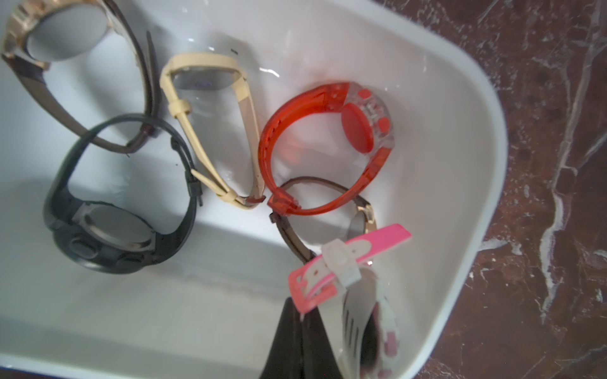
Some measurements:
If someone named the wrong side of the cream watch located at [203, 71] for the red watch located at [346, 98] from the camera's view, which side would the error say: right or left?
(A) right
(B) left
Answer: B
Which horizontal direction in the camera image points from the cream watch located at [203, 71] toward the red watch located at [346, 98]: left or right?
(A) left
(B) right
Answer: B
